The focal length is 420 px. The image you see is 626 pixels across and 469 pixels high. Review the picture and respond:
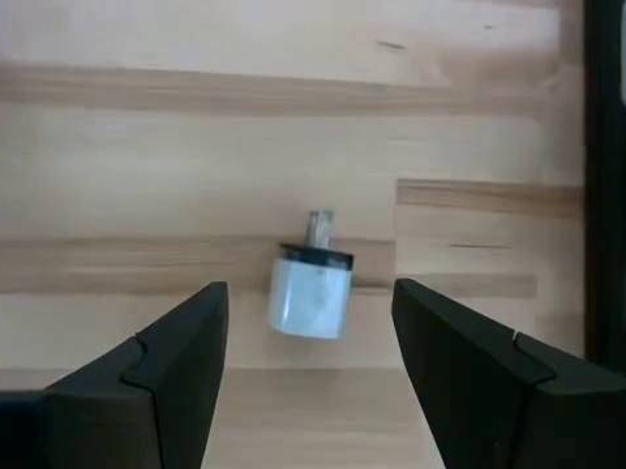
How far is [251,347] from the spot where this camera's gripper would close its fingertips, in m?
0.089

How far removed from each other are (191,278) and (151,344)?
4.55 inches

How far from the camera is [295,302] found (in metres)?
0.159

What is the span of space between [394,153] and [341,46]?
5.5 centimetres

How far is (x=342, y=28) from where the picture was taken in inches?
7.76

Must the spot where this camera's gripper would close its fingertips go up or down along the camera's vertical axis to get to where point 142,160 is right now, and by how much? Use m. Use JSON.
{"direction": "up", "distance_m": 0.051}

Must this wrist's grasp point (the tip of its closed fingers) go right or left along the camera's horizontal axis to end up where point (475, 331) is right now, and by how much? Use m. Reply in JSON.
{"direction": "right", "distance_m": 0.026}

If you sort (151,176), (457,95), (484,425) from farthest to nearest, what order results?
(457,95) → (151,176) → (484,425)

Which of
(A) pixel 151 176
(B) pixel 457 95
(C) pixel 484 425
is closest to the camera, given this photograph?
(C) pixel 484 425

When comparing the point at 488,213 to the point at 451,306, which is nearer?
the point at 451,306

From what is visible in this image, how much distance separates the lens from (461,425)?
0.078 meters

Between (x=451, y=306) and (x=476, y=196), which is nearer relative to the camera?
(x=451, y=306)

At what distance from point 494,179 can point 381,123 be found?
6.1cm

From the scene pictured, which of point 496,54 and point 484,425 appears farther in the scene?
point 496,54

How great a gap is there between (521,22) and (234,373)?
21.5 centimetres

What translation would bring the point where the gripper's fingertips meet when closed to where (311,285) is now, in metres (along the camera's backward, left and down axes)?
(-0.051, 0.003, 0.001)

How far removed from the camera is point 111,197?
0.177m

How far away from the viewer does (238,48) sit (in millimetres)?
188

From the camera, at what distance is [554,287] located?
0.697 ft

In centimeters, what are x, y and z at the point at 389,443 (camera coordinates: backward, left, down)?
(-19.7, -3.5, 9.6)

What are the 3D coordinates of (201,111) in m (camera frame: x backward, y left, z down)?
(-0.185, 0.050, -0.055)

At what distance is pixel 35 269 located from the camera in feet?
0.562

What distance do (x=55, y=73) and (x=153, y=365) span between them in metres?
0.166

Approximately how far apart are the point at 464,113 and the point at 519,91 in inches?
1.21

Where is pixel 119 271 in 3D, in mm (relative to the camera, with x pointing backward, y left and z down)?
(-177, 84, 16)

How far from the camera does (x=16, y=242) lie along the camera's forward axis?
0.170 m

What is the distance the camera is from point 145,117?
18.0 cm
